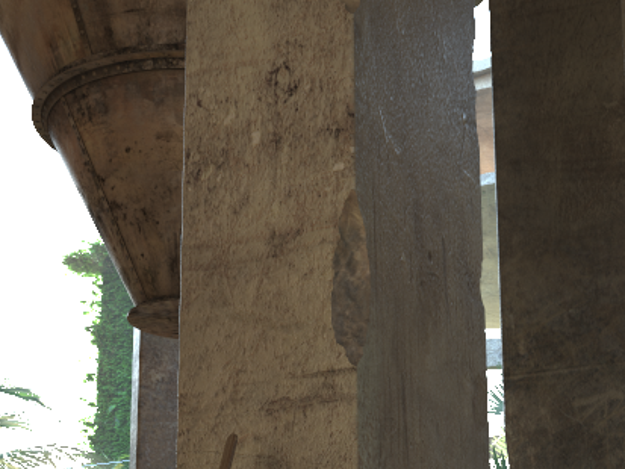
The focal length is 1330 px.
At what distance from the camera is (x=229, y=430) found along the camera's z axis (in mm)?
4097

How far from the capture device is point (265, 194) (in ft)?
14.1

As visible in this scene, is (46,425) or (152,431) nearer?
(152,431)

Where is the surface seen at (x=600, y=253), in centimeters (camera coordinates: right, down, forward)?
(163, 10, 748)

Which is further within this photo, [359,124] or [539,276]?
[539,276]

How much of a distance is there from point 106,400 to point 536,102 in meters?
37.4

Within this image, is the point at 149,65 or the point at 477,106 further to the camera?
the point at 477,106

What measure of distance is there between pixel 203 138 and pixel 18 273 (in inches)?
794

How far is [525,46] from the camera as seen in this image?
8.16 m

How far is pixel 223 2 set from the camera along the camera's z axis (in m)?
4.64

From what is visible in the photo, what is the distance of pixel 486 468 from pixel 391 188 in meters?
1.12

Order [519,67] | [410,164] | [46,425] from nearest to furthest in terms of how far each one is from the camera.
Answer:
1. [410,164]
2. [519,67]
3. [46,425]

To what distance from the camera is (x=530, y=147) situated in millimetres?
7917

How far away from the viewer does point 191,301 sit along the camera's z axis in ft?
14.2

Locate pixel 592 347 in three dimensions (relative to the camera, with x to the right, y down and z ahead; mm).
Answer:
(1562, 622, 7321)

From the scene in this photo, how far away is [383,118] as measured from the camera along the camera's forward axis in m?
4.45

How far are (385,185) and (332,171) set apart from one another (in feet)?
0.78

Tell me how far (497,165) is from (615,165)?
0.74 meters

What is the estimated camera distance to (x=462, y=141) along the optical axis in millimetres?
5089

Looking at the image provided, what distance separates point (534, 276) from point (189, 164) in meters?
3.59

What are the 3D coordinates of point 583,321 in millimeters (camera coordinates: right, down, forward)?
(1524, 482, 7399)

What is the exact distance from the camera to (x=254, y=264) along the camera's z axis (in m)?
4.25

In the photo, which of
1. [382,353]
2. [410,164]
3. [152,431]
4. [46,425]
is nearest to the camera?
[382,353]
